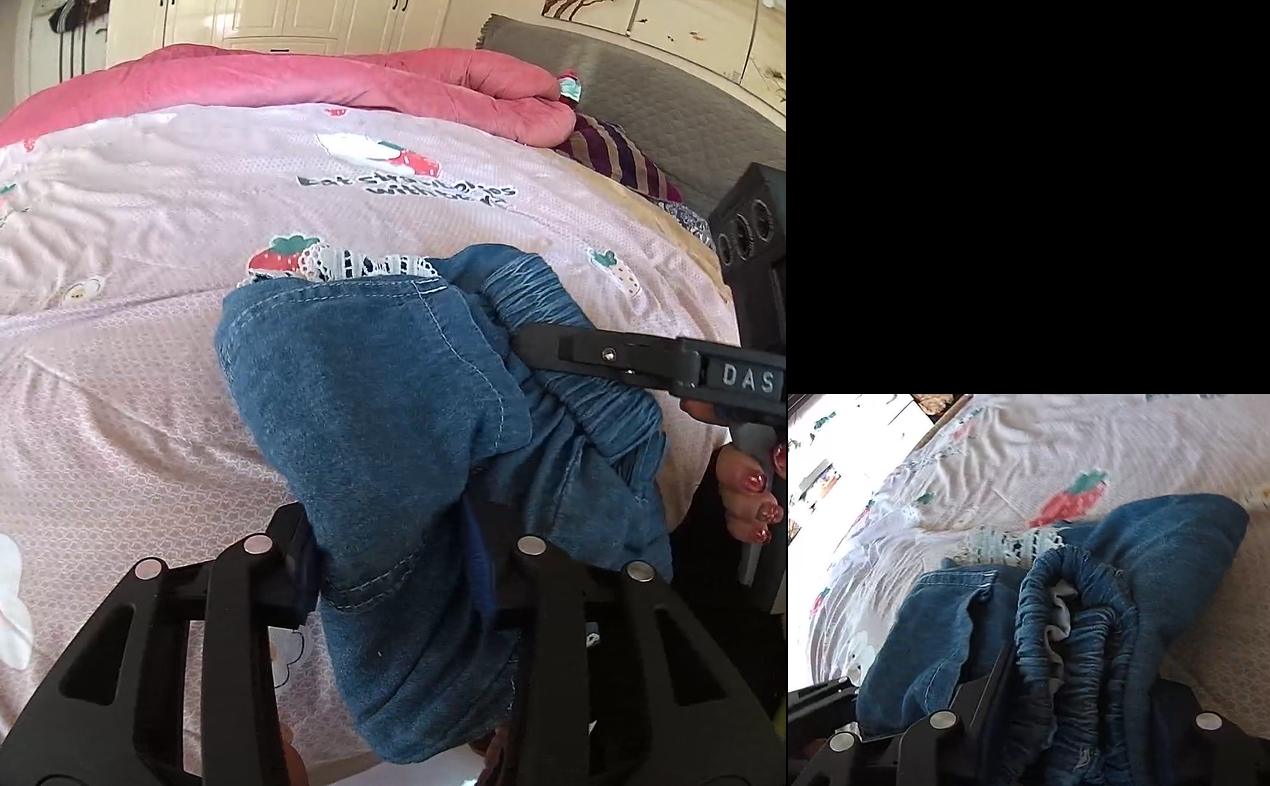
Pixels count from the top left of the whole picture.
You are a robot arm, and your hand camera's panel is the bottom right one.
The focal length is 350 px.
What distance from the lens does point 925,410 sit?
1698 millimetres

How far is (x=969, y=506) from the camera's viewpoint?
14.68 inches

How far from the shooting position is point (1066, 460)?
0.296 meters

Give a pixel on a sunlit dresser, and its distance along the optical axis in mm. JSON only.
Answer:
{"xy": [892, 405], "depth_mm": 1531}

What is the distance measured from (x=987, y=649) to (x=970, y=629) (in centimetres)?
1.3

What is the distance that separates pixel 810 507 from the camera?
1384mm

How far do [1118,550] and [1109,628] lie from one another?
0.039 meters

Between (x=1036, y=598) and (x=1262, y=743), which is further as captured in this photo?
(x=1036, y=598)

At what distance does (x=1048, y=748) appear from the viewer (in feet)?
0.303

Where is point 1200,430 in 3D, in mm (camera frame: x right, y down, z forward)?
(117, -111, 201)

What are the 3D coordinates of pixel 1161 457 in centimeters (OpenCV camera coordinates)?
(9.0, -9.2, 21.3)

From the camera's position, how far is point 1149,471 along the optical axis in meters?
0.213

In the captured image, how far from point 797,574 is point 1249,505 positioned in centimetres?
159.6

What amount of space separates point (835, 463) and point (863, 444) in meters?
0.176

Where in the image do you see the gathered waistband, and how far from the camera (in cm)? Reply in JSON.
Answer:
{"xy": [1078, 677], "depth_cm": 9.8}

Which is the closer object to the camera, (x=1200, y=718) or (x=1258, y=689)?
(x=1200, y=718)

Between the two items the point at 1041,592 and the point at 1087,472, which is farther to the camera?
the point at 1087,472

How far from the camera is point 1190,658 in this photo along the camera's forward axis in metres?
0.123

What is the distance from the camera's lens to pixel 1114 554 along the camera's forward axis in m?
0.129

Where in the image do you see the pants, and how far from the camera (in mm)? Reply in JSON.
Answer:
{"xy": [1168, 547], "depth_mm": 114}
